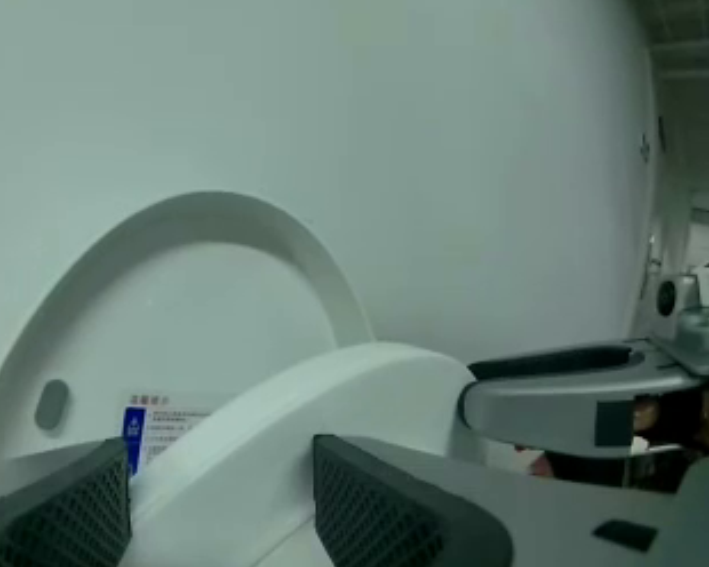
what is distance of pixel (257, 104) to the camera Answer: 33.4 cm
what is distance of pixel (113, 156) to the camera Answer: 24.8 cm
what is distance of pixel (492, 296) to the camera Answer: 70.0 cm
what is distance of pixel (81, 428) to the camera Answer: 19.6 cm
